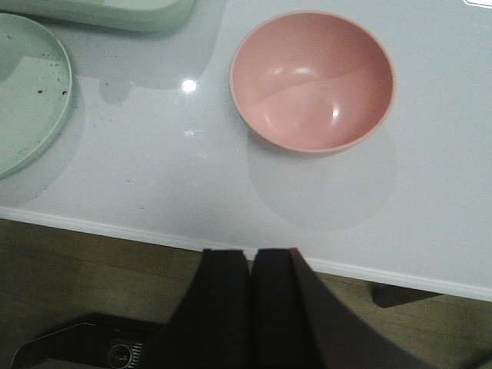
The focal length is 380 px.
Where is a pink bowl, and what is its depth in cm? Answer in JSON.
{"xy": [311, 80], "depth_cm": 36.7}
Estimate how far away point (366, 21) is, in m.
0.402
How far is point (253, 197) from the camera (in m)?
0.338
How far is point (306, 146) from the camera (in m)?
0.340
